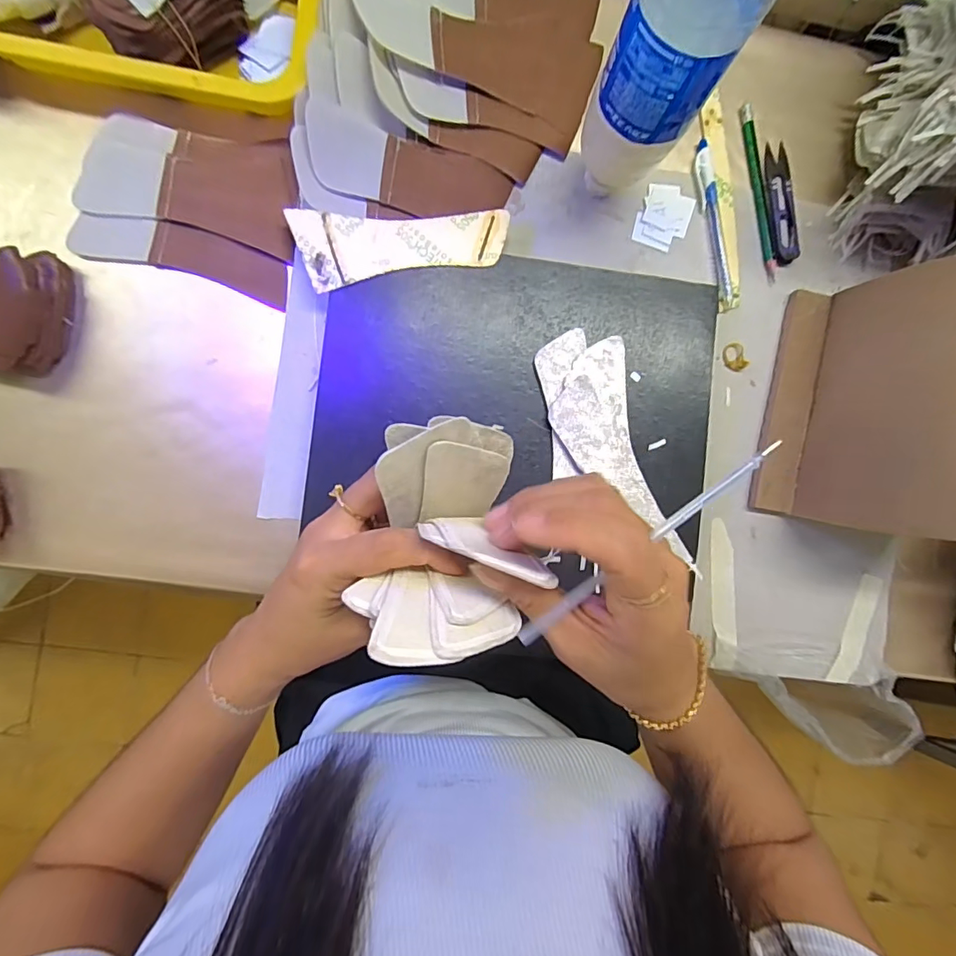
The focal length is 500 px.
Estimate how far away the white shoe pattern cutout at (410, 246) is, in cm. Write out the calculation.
Opposite edges: (298, 250), (503, 250)
Physical span parallel to the image plane: about 15.5 cm
Apparent span = 503 - 298 = 205 px
Distance = focal length * physical span / apparent span = 500 * 15.5 / 205 = 37.8 cm
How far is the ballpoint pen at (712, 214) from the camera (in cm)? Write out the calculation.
Opposite edges: (698, 142), (729, 309)
Physical span parallel to the image plane: about 14.0 cm
Apparent span = sqrt((729 - 698)^2 + (309 - 142)^2) = 170 px
Distance = focal length * physical span / apparent span = 500 * 14.0 / 170 = 41.2 cm
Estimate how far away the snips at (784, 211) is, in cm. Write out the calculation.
Opposite edges: (769, 145), (783, 267)
Physical span parallel to the image plane: about 10.3 cm
Apparent span = sqrt((783 - 769)^2 + (267 - 145)^2) = 123 px
Distance = focal length * physical span / apparent span = 500 * 10.3 / 123 = 41.9 cm
